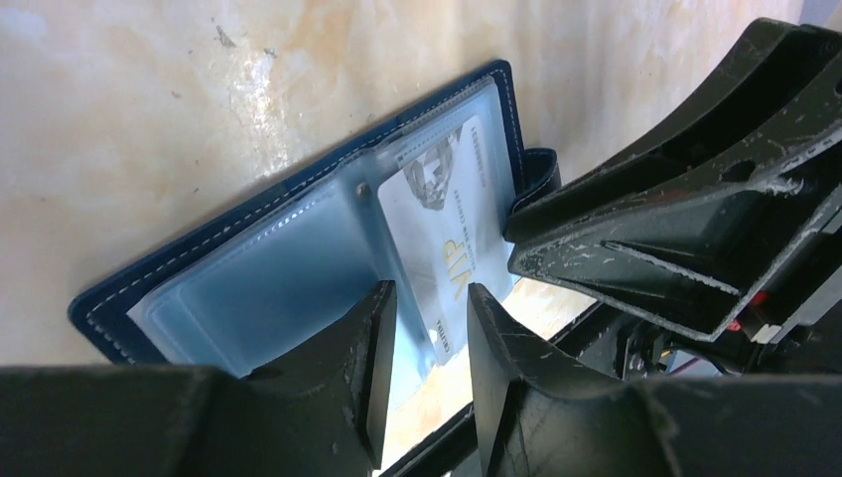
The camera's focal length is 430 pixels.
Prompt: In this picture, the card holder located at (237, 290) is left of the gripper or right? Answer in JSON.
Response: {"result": "left"}

